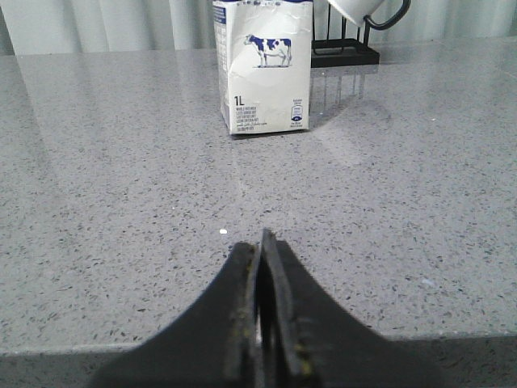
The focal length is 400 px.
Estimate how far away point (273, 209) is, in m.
0.257
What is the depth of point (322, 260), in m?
0.212
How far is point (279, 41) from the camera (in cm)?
32.3
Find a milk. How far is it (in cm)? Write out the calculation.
Pixel: (262, 36)
Endpoints: (218, 67), (309, 67)
Size in the image = 309 - 218 = 91 px
True size ≈ 8.0 cm
Depth = focal length · true size / size in the image = 400 · 8.0 / 91 = 35.2 cm
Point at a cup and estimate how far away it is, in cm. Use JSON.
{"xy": [358, 16], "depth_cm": 53.7}
